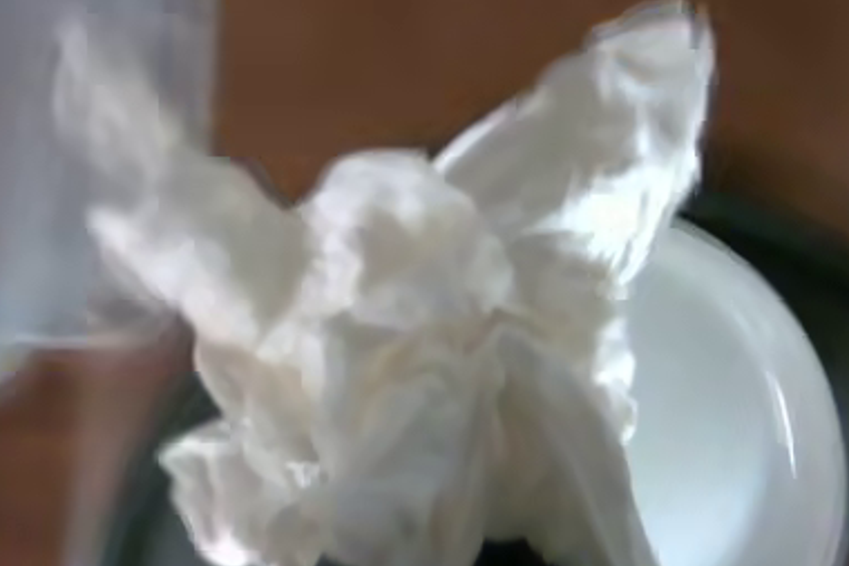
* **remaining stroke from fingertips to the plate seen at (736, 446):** 13.3 centimeters
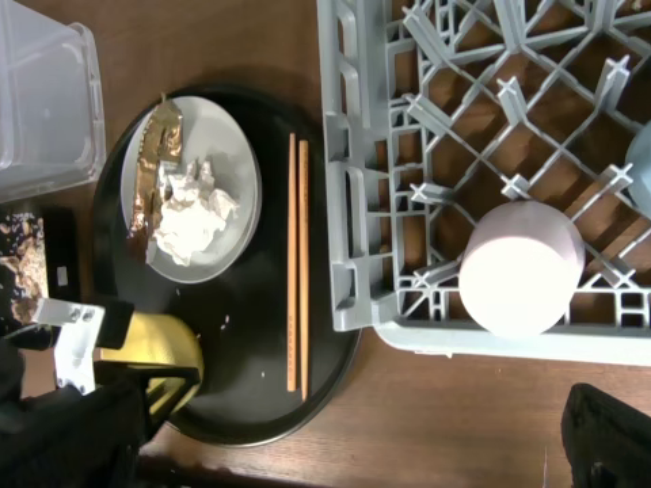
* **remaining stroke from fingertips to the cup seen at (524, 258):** 13.3 centimeters
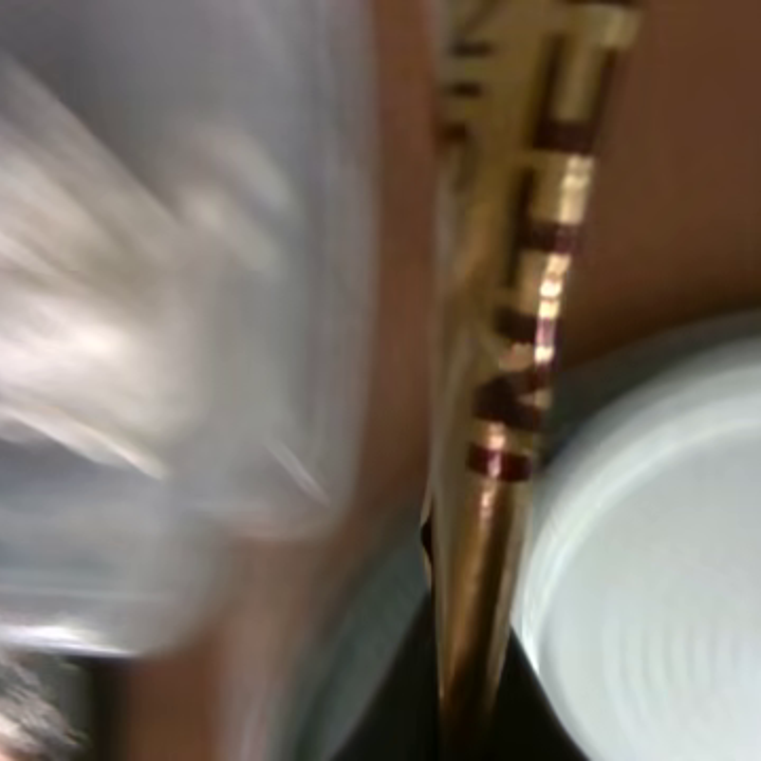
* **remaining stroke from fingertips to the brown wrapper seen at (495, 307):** 14.0 centimeters
